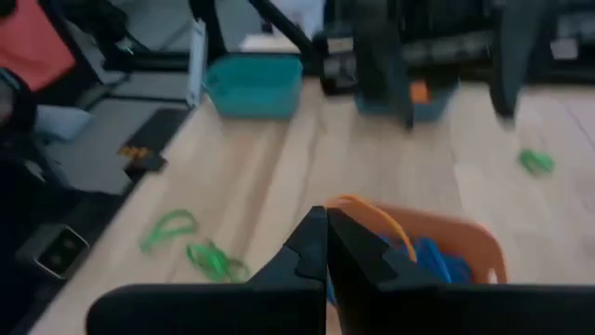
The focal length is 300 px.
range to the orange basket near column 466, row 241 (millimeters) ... 276
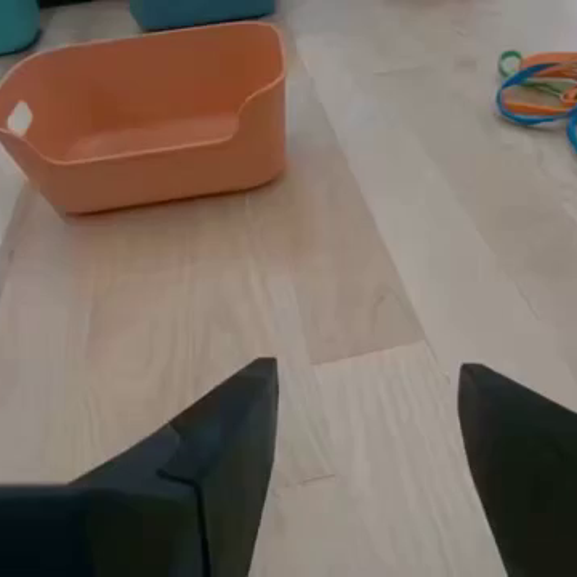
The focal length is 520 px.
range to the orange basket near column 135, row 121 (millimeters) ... 339
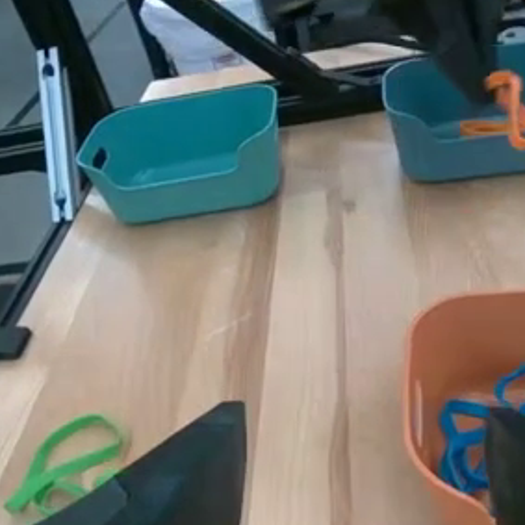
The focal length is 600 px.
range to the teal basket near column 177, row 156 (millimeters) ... 527
